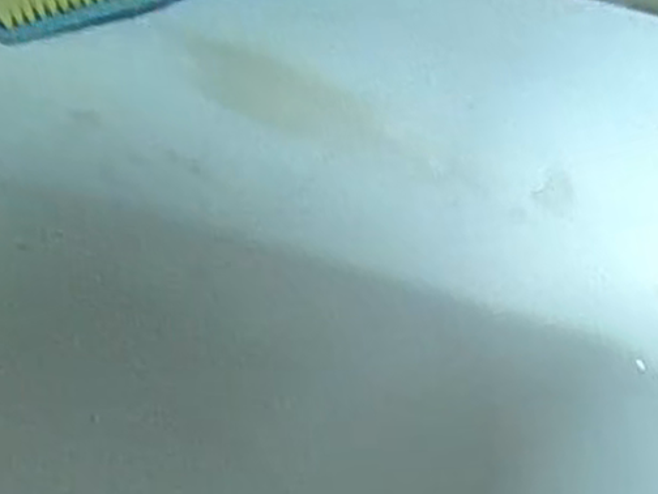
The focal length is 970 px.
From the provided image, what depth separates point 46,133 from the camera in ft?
1.536

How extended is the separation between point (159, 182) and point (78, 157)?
0.041 meters

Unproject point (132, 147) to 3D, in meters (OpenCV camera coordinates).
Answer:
(-0.094, -0.048, 0.466)

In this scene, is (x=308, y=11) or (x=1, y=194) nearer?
(x=1, y=194)

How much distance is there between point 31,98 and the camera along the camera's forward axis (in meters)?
0.479

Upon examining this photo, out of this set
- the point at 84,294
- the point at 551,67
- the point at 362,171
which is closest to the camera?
the point at 84,294

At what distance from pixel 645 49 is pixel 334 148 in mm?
200

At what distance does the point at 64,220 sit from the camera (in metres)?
0.442

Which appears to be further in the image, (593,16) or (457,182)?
(593,16)

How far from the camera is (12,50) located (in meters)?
0.498

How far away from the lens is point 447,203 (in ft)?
1.552

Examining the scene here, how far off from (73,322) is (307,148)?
0.138 m

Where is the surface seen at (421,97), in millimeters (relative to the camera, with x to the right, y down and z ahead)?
(48, -78, 505)

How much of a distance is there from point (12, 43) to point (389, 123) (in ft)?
0.648

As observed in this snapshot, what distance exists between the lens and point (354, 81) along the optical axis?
20.05 inches

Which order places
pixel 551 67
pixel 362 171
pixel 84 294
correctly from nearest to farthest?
pixel 84 294 < pixel 362 171 < pixel 551 67

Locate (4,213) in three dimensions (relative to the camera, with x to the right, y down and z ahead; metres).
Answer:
(-0.147, -0.015, 0.442)

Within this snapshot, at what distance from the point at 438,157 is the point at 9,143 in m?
0.207

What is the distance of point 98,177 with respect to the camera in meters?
0.456

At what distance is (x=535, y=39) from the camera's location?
0.548 m

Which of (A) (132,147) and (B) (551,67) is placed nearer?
(A) (132,147)

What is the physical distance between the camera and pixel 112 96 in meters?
0.483

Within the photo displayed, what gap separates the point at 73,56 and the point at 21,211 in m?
0.097
